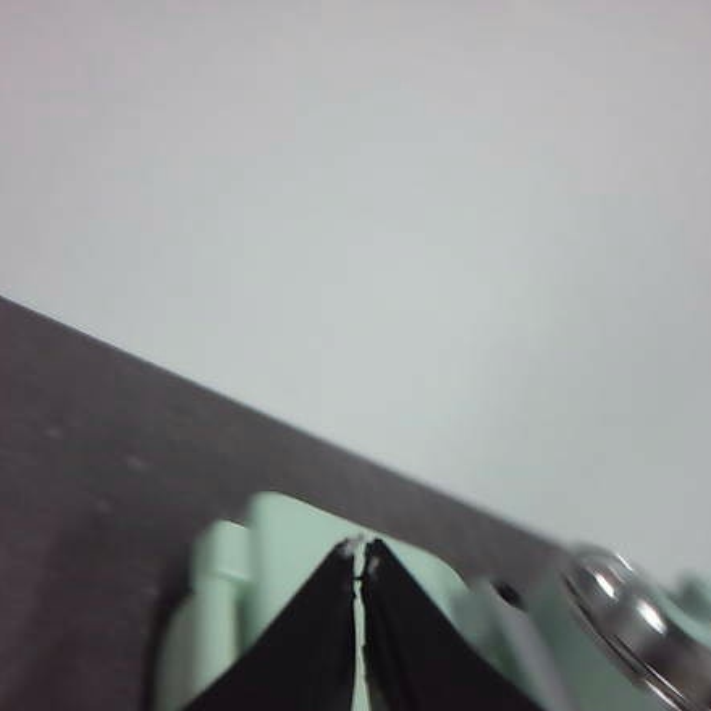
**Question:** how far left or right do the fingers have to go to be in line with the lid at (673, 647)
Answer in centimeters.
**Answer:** 18.9 cm right

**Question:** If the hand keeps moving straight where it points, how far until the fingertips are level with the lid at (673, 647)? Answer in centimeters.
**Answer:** 25.9 cm

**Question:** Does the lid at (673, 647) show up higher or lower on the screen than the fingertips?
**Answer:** lower

